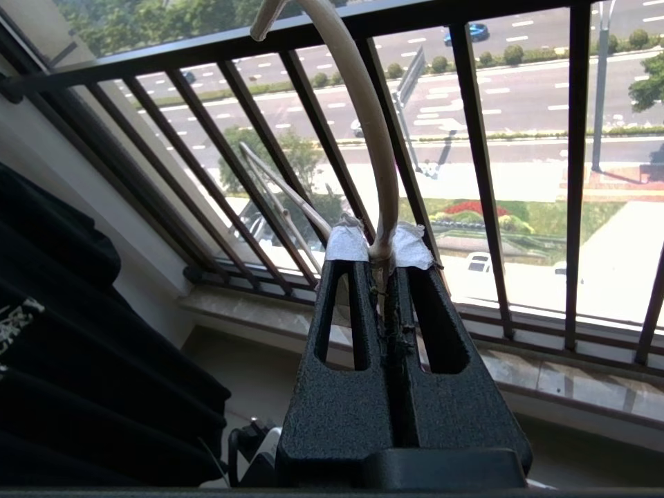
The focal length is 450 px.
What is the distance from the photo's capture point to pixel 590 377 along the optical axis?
3.064 ft

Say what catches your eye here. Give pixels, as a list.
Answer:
- thin white wire hanger (373,139)

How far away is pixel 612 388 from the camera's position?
0.903 meters

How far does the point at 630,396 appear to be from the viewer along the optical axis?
34.71 inches

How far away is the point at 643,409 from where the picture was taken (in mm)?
862

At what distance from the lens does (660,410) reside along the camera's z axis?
2.786 feet

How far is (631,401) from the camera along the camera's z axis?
2.880 ft

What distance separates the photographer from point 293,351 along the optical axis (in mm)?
1602
